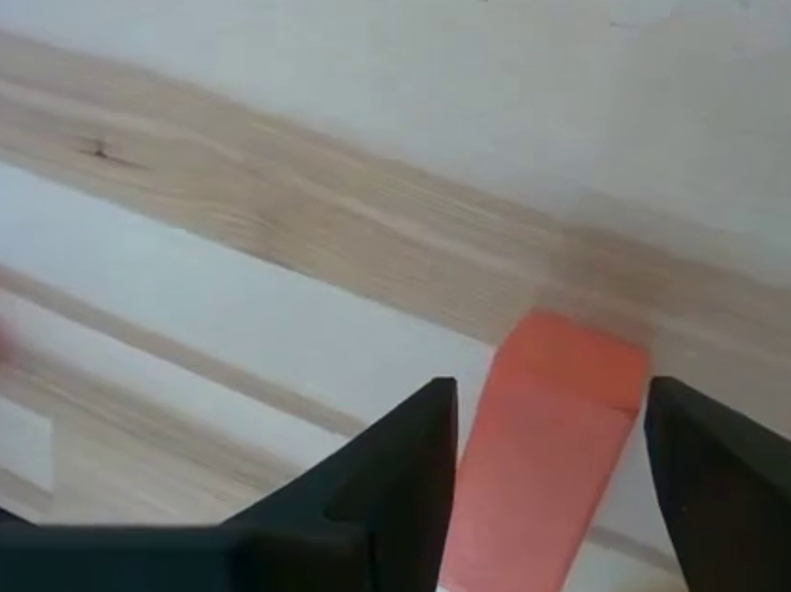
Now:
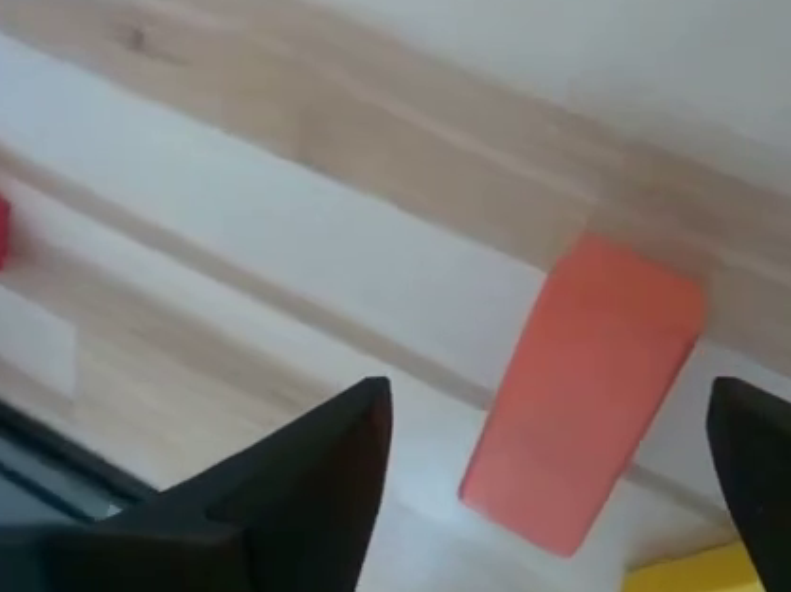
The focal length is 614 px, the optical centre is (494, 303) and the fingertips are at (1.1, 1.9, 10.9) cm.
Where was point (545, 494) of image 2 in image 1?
[511, 568]
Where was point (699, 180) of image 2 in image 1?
[634, 256]
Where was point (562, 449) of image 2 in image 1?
[523, 523]
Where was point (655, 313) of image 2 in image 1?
[596, 388]
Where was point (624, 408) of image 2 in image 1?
[580, 476]
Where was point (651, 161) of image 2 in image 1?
[589, 243]
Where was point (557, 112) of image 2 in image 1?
[497, 202]
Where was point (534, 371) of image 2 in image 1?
[489, 449]
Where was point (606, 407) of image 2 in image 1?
[558, 480]
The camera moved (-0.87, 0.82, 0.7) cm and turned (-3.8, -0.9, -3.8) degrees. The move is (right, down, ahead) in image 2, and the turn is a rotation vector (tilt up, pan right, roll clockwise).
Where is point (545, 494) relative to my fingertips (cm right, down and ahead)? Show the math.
Same point in image 1: (511, 568)
Lens distortion: small
Without the rotation = (511, 568) rotated by (3.8, 0.9, 3.8) degrees = (504, 522)
Disparity in x = 504 - 545 = -41 px
Pixels from centre = 504 - 494 = 10 px
Depth = (focal length * move right - pixels from centre * move ahead) / disparity = (614 * (-0.87) - 10 * 0.7) / (-41) = (-534.18 - 7) / (-41) = -541.18 / (-41) = 13.2 cm
Right of the camera = (x - centre x) * depth / focal length = (545 - 494) * 13.2 / 614 = 1.1 cm
Down from the camera = (y - centre y) * depth / focal length = (494 - 303) * 13.2 / 614 = 4.1 cm
From the fingertips = (right, down, depth) - fingertips = (1.1, 4.1, 13.2) - (1.1, 1.9, 10.9) = (0.0, 2.2, 2.3) cm
Would closing now pinch that exact spot? no
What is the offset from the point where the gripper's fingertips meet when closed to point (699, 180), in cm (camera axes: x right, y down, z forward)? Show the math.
Same point in image 1: (634, 256)
Lens distortion: small
Without the rotation = (634, 256) rotated by (3.8, 0.9, 3.8) degrees = (649, 224)
Disparity in x = 649 - 699 = -50 px
Pixels from centre = 649 - 494 = 155 px
Depth = (focal length * move right - pixels from centre * move ahead) / disparity = (614 * (-0.87) - 155 * 0.7) / (-50) = (-534.18 - 108.5) / (-50) = -642.68 / (-50) = 12.9 cm
Right of the camera = (x - centre x) * depth / focal length = (699 - 494) * 12.9 / 614 = 4.3 cm
Down from the camera = (y - centre y) * depth / focal length = (180 - 303) * 12.9 / 614 = -2.6 cm
From the fingertips = (right, down, depth) - fingertips = (4.3, -2.6, 12.9) - (1.1, 1.9, 10.9) = (3.2, -4.5, 2.0) cm
Would closing now pinch that exact spot? no
